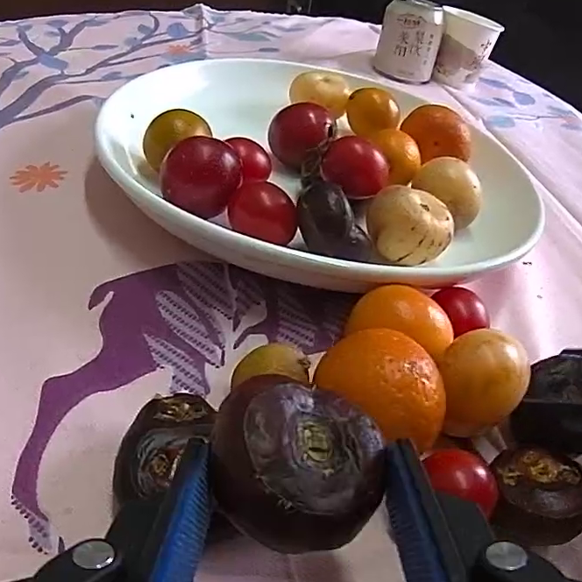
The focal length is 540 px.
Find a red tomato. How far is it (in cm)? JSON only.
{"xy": [264, 212], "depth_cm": 22.8}
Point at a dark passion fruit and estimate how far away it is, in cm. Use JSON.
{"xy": [294, 454], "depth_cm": 11.5}
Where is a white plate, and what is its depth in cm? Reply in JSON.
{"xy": [235, 94], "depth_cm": 36.0}
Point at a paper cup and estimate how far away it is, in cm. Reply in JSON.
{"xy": [469, 34], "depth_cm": 50.2}
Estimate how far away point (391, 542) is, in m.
0.158
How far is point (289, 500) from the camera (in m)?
0.110
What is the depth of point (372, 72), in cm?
53.7
